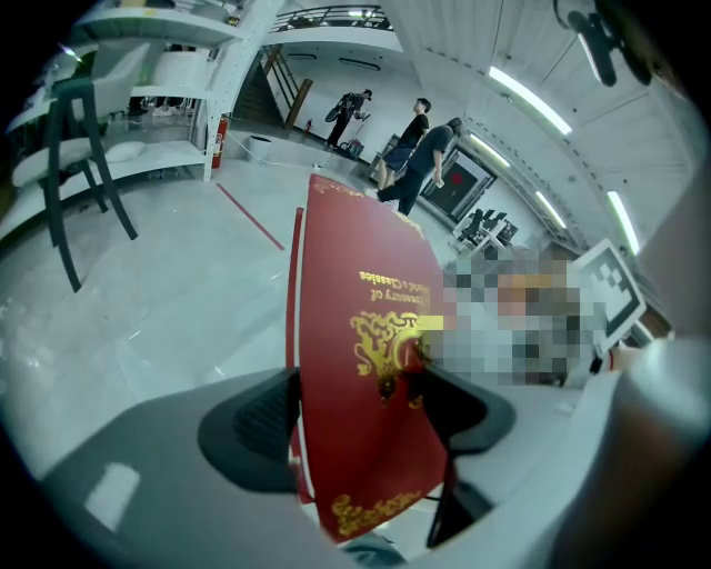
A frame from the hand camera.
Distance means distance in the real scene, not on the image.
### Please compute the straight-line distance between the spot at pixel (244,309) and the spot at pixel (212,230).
0.487 m.

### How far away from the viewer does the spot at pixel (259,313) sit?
0.527 m.

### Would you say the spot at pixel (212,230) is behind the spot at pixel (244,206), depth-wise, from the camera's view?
No.

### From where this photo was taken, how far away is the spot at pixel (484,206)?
4.646 m.

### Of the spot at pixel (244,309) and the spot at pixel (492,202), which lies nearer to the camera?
The spot at pixel (244,309).

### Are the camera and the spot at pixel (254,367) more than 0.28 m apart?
Yes.

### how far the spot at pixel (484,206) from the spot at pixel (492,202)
0.291 m.

